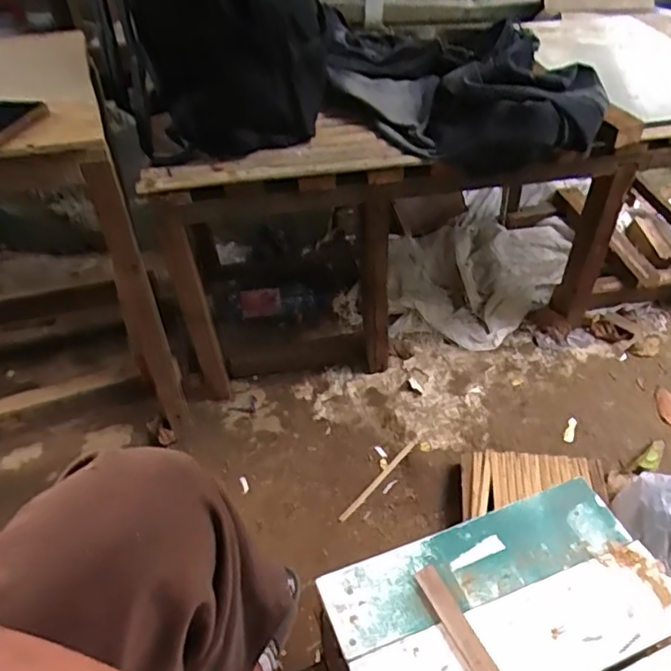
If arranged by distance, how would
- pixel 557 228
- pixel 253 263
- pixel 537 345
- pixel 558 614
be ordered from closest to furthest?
1. pixel 558 614
2. pixel 537 345
3. pixel 253 263
4. pixel 557 228

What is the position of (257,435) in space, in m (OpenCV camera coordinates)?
(-0.144, 0.188, 1.126)

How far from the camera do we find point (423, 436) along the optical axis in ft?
3.67

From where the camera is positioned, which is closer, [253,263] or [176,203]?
[176,203]

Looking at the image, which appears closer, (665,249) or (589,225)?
(589,225)

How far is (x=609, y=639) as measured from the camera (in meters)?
0.46

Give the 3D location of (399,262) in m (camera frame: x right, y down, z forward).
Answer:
(0.157, -0.176, 1.455)

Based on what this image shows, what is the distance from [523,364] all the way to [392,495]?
0.45m

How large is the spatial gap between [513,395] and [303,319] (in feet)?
1.70

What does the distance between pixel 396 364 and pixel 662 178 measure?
4.535 feet

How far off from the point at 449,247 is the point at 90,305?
33.26 inches

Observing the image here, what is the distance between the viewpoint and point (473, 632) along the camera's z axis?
464 millimetres

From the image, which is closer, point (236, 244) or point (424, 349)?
point (424, 349)

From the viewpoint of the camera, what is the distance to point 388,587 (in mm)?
504

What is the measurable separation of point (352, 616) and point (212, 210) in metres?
0.65

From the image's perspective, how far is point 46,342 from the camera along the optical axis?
132.0 centimetres

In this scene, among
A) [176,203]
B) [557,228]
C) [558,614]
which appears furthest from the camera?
[557,228]

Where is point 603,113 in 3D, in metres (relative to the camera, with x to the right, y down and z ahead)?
(0.439, -0.363, 0.968)

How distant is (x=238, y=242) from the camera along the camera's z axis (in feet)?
5.38

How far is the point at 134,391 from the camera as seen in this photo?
103.9 centimetres

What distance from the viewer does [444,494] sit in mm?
1014

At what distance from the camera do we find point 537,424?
1.12m

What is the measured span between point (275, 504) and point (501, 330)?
66.2cm
